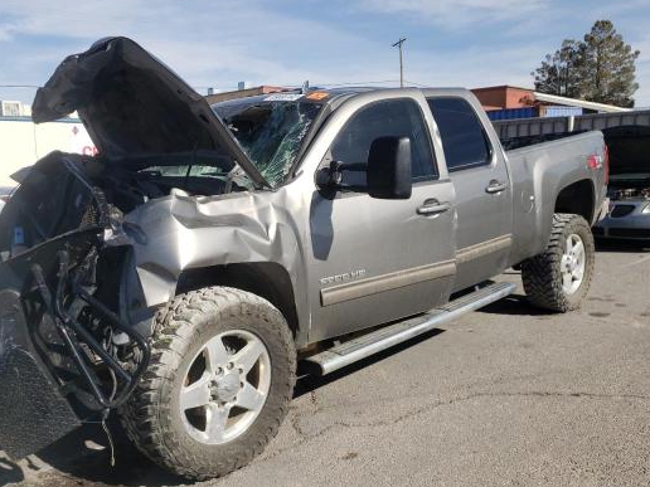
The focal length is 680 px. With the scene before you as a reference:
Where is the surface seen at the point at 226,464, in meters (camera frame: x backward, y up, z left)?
(-3.18, -1.06, 0.47)

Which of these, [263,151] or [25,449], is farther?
[263,151]

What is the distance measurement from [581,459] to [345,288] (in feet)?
4.80

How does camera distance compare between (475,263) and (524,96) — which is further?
(524,96)

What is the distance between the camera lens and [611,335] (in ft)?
17.8

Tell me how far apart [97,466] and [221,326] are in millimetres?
1061

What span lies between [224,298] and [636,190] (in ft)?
27.8

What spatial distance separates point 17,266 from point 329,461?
1791mm

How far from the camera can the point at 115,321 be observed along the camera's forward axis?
2880mm

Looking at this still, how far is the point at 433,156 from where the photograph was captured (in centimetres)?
440

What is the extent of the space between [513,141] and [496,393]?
336cm

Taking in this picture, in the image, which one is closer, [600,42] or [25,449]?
[25,449]

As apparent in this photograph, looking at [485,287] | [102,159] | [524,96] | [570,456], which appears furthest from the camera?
[524,96]

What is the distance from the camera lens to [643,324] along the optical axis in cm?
578

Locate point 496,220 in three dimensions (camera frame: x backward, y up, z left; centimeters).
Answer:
(-487, 16, -122)

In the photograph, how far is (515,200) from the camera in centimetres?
511

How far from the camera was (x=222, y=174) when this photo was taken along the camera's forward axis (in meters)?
3.76

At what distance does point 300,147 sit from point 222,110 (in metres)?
1.05

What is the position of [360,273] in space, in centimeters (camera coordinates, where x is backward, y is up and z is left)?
(-384, -17, -20)

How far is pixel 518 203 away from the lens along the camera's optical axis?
16.9 feet

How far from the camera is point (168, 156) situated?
3.97 m

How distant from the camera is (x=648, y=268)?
8.31 m

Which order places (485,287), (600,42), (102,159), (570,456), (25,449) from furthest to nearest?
(600,42) > (485,287) > (102,159) > (570,456) > (25,449)
